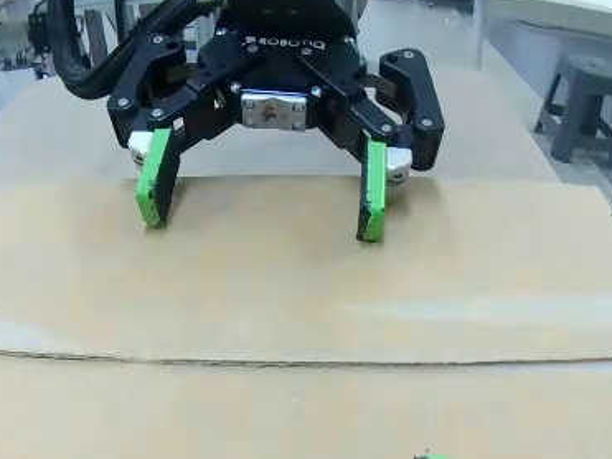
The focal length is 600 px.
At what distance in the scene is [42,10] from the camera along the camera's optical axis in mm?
1844

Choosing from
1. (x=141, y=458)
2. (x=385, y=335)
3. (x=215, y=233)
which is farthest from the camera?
(x=215, y=233)

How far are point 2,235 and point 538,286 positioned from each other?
0.21m

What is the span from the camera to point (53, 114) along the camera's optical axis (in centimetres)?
63.4

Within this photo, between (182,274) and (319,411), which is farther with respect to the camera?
(182,274)

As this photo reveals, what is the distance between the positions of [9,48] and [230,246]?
230.0 cm

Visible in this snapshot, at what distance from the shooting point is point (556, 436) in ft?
0.51

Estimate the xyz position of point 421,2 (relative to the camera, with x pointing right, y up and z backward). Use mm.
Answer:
(970, 1859, -4602)

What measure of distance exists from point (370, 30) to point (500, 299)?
12.700 ft

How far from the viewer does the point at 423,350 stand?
0.18 metres

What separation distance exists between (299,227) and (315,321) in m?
0.06

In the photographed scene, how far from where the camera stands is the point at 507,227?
263 mm

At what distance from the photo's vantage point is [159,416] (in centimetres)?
15.7

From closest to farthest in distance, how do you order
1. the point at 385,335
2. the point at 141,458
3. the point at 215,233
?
1. the point at 141,458
2. the point at 385,335
3. the point at 215,233

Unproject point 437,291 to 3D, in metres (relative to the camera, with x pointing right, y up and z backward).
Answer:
(0.052, -0.023, -0.231)

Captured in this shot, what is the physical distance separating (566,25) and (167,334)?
1.37 m

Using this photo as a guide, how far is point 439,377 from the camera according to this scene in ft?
0.57

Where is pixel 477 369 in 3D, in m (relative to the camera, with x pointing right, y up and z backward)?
(0.054, -0.042, -0.176)

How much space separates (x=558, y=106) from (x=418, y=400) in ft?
9.08

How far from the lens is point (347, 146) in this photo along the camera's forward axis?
288 mm

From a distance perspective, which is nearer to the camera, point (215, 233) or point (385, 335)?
point (385, 335)

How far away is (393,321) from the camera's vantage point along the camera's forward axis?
0.22 m

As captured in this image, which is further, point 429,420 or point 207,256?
point 207,256
